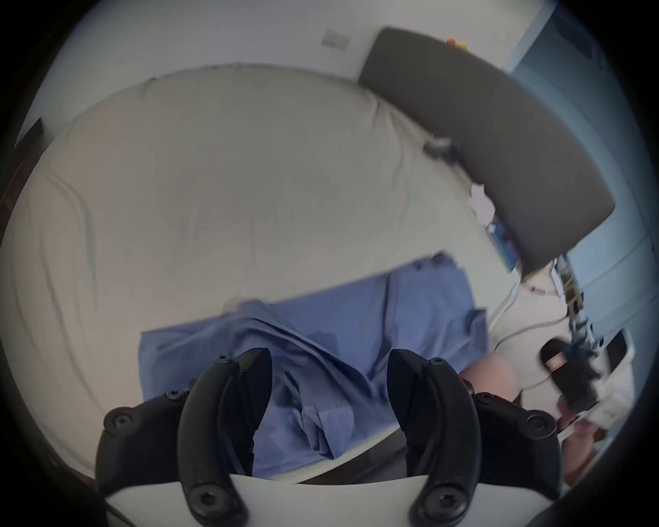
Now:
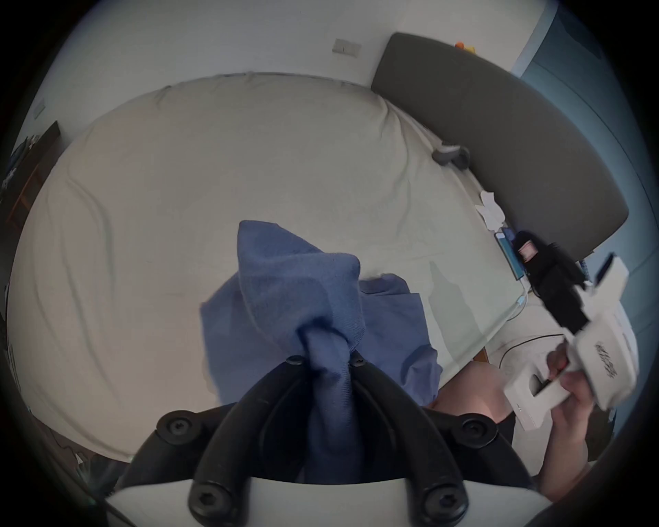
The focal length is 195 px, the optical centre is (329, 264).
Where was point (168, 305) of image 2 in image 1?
[161, 313]
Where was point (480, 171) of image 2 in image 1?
[469, 164]
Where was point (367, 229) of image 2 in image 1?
[372, 222]
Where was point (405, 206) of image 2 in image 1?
[405, 199]
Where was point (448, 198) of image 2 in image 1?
[442, 192]
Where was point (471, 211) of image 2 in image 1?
[463, 206]
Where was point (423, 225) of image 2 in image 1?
[423, 218]
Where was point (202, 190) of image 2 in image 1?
[193, 180]
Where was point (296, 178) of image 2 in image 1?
[295, 168]
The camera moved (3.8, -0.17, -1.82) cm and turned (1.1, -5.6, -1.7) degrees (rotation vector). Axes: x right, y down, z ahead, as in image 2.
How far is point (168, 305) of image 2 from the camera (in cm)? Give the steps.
Same point in image 1: (161, 313)
Lens distortion: too large to triangulate
Estimated depth ≈ 18.6 cm
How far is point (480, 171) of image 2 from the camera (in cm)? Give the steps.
Same point in image 1: (469, 164)
Lens distortion: too large to triangulate
Estimated depth ≈ 55.8 cm
